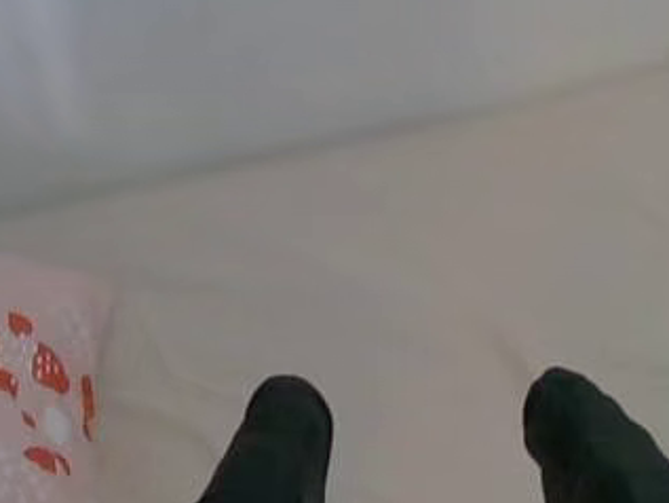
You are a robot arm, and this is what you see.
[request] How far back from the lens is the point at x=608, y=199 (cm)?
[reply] Around 92.0 cm.
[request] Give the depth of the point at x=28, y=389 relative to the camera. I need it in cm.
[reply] Around 58.4 cm.
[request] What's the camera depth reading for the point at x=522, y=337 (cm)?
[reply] Around 74.3 cm.
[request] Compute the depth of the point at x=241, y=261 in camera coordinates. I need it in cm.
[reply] Around 86.5 cm.
